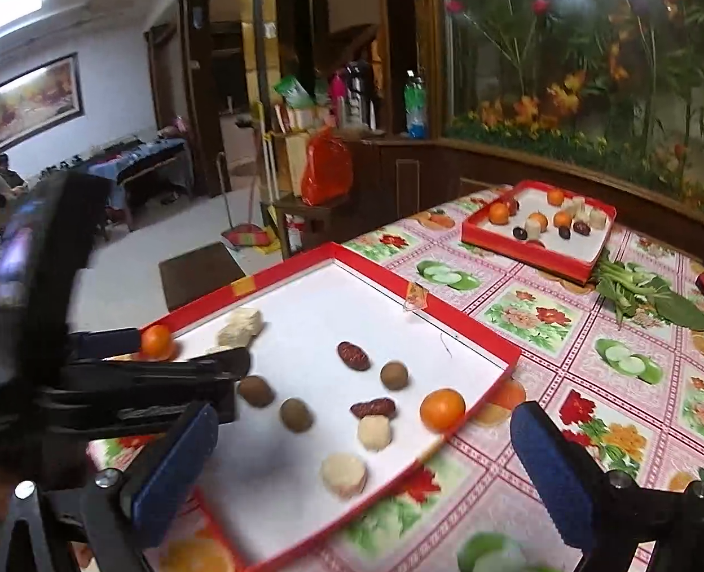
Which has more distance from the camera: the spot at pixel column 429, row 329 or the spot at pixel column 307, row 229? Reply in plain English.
Between the spot at pixel column 429, row 329 and the spot at pixel column 307, row 229, the one that lies farther from the camera is the spot at pixel column 307, row 229.

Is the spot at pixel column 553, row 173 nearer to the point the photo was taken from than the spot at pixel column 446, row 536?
No.

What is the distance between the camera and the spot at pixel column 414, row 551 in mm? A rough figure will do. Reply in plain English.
The distance from the camera to the spot at pixel column 414, row 551 is 160 millimetres.

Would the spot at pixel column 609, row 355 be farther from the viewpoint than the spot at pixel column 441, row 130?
No.

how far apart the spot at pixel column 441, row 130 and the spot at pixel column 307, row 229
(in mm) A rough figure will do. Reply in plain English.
The spot at pixel column 441, row 130 and the spot at pixel column 307, row 229 are 890 millimetres apart.

